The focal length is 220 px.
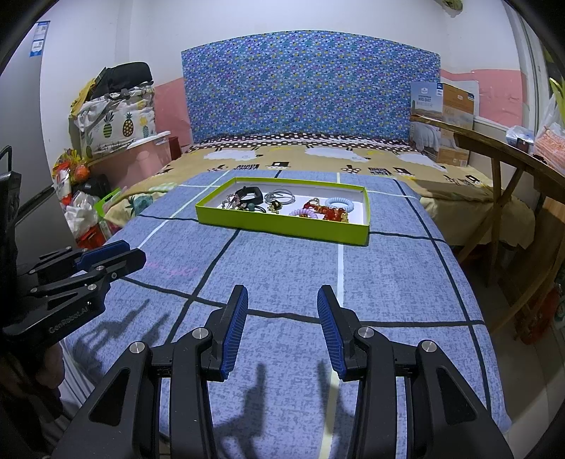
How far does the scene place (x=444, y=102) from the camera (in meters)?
0.788

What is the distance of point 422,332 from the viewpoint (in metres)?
0.166

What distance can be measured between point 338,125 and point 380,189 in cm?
115.1

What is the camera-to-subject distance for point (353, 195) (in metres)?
0.401

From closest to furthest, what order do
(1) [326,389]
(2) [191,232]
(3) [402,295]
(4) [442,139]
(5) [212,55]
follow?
(1) [326,389], (3) [402,295], (2) [191,232], (4) [442,139], (5) [212,55]

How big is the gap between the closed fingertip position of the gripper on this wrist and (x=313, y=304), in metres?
0.093

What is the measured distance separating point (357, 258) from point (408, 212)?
188 millimetres

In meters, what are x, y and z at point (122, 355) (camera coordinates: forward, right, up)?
(0.054, -0.057, -0.043)

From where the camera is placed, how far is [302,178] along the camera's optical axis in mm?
517

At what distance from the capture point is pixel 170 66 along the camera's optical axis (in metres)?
1.154

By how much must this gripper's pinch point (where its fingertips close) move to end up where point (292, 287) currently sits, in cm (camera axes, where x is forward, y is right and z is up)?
(10.5, 1.1, -1.8)

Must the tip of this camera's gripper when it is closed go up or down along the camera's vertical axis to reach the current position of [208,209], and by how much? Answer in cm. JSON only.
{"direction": "up", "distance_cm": 8.1}

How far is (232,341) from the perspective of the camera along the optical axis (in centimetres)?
7.9

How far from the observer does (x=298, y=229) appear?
1.002 ft

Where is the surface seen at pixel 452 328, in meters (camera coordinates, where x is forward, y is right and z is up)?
(0.160, 0.180, -0.096)

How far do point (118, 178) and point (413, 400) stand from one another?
4.682 feet

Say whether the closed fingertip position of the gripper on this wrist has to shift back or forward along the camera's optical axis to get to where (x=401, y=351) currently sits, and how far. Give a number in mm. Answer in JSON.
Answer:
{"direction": "back", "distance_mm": 62}

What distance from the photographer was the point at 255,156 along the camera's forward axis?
1.018 m

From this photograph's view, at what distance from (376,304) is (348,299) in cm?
3.2

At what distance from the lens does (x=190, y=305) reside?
0.211 m

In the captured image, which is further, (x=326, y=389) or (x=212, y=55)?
(x=212, y=55)

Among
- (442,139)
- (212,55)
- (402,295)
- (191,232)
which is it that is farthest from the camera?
(212,55)

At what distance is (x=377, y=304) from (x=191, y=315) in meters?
0.193

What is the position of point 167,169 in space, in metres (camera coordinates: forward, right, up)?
(0.965, -0.579, 0.346)

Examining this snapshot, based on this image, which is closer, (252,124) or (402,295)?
(402,295)

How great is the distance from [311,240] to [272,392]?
0.690 ft
